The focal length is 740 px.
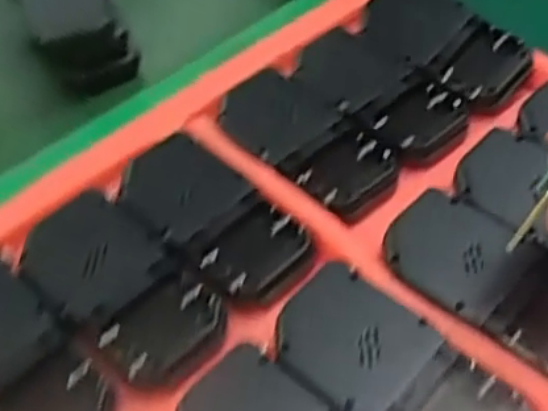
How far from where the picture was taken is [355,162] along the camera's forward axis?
1.336 ft

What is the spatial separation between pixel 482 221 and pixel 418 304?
0.059 m

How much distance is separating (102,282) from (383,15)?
9.58 inches

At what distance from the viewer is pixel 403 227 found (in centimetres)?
36.5

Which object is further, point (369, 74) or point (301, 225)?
point (369, 74)

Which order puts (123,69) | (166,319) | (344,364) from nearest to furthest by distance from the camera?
(344,364) → (166,319) → (123,69)

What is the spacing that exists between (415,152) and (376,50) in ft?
0.287

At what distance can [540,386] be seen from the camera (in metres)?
0.308

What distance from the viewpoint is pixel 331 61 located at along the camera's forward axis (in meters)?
0.455

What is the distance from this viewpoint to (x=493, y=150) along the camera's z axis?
0.393 metres

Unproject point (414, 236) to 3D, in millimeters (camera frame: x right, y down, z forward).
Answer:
(69, 15, 362)

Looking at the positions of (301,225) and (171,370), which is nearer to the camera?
(171,370)

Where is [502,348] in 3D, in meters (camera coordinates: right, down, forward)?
(0.100, 0.063, 0.321)

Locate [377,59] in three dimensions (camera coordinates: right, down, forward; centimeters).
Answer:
(6.5, -9.1, 45.6)

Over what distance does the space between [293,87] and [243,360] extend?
18.8 centimetres

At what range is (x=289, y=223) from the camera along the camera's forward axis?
14.94 inches

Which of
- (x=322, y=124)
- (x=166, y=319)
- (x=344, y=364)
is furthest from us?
(x=322, y=124)

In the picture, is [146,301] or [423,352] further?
[146,301]

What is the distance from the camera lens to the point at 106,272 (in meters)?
0.365

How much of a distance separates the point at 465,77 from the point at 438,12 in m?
0.048

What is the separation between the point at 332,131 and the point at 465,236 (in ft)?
0.343

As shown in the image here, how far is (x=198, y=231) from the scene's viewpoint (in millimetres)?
377

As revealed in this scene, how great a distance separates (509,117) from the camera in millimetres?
435
